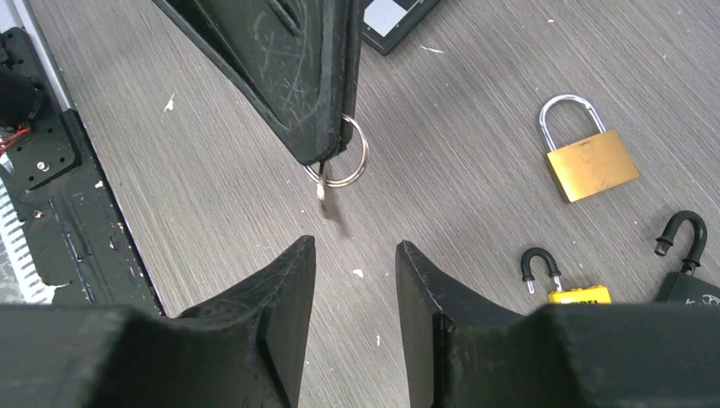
(1) the depth at the black padlock @ <683, 289>, in mm? Roughly is fine.
Solution: Approx. 302 mm
(2) I need to know whether the brass padlock @ <591, 165> is less than 400 mm from the hand's fingertips. Yes or no?
Solution: Yes
